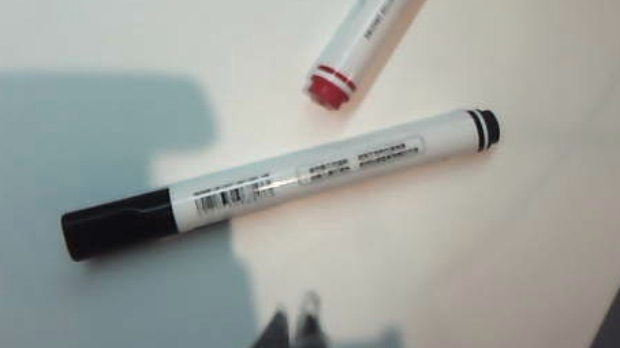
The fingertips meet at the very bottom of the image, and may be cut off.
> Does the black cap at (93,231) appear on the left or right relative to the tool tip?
Left
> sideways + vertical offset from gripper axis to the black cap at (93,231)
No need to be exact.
7 centimeters left, then 5 centimeters down
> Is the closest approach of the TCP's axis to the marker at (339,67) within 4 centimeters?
Yes
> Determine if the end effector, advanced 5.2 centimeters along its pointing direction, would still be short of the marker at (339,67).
Yes
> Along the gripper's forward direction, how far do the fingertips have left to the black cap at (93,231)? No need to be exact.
About 8 centimeters
